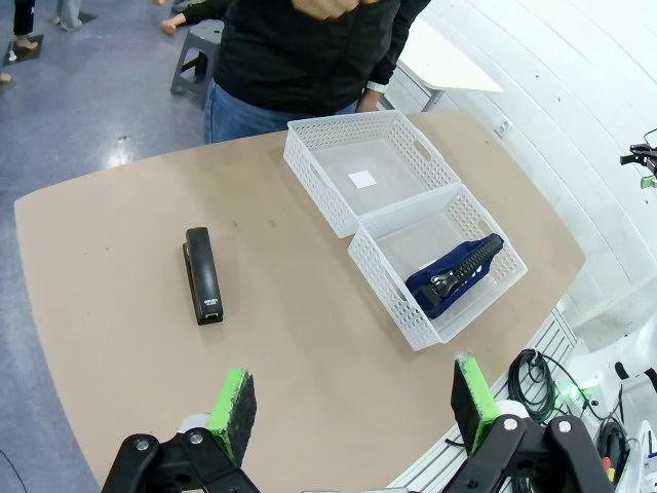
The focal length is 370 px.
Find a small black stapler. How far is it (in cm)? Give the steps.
Location: (197, 251)
Endpoints: (192, 228), (211, 322)
Span in the image = sqrt((211 - 192)^2 + (322 - 228)^2) = 96 px
Real span ≈ 11.8 cm
Distance = focal length * real span / span in the image = 370 * 11.8 / 96 = 45.5 cm
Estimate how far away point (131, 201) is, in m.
0.48
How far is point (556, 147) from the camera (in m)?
1.78
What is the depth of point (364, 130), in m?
0.72
